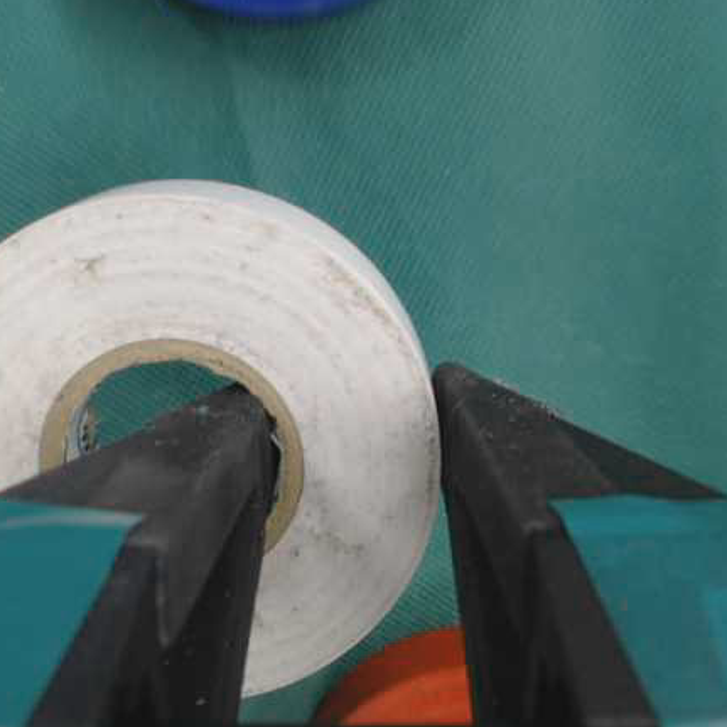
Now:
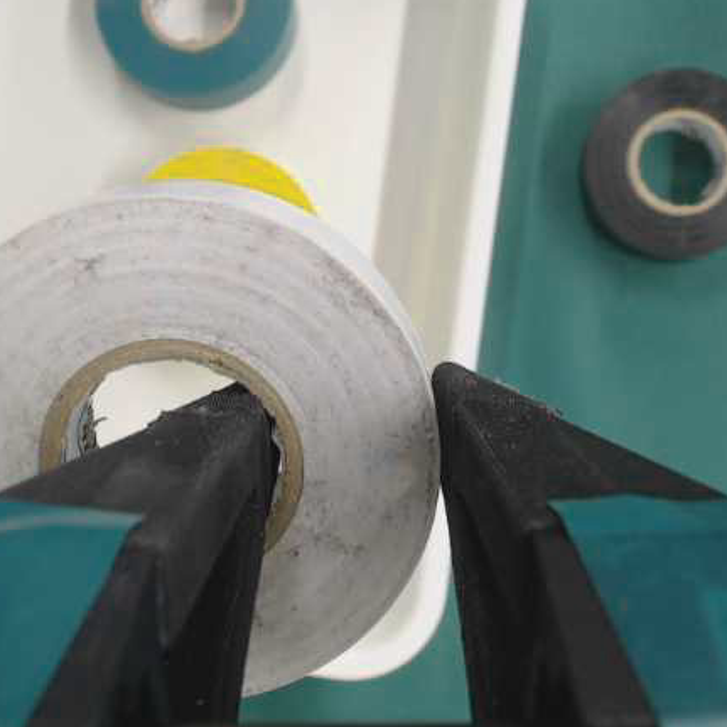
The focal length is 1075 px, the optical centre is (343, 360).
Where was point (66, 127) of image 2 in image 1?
out of view
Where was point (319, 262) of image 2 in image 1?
moved
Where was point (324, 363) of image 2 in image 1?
moved
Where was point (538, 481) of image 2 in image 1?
on the gripper
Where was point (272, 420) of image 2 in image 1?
moved
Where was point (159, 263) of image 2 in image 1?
moved
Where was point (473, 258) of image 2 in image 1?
out of view
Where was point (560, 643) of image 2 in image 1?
on the gripper
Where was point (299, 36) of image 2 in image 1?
out of view
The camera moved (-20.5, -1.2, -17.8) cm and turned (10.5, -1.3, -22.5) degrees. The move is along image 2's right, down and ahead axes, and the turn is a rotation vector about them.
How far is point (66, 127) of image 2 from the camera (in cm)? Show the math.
Same point in image 1: out of view, so can't triangulate
Estimated depth ≈ 40.7 cm
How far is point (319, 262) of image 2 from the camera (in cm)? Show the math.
Same point in image 1: it moved, so can't triangulate
Estimated depth ≈ 13.8 cm
